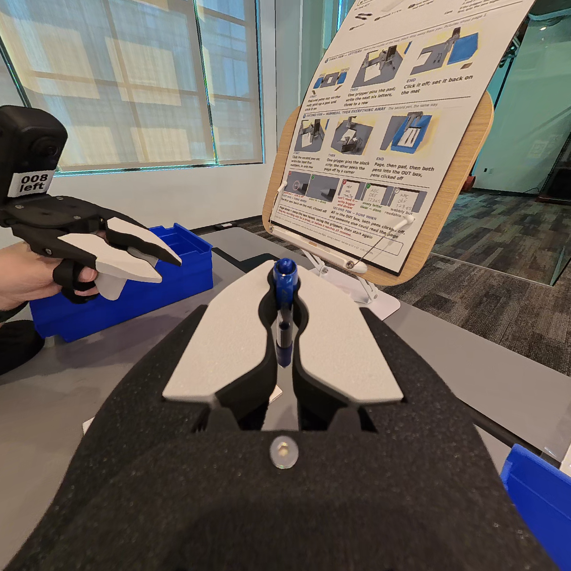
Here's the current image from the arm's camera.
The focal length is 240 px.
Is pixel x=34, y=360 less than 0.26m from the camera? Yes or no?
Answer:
no
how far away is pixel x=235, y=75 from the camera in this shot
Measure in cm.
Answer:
Relative to the camera, pixel x=235, y=75 sits at a depth of 278.2cm.
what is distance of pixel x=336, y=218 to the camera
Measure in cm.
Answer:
The camera is separated from pixel x=336, y=218 by 36.8cm.
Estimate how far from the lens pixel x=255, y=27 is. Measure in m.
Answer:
The z-distance from the camera to pixel x=255, y=27 is 2.718m.
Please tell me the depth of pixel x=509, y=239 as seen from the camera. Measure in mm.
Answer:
The z-distance from the camera to pixel x=509, y=239 is 2879mm.
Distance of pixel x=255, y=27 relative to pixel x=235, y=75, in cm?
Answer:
The straight-line distance between pixel x=235, y=75 and pixel x=255, y=27 is 54.0cm.
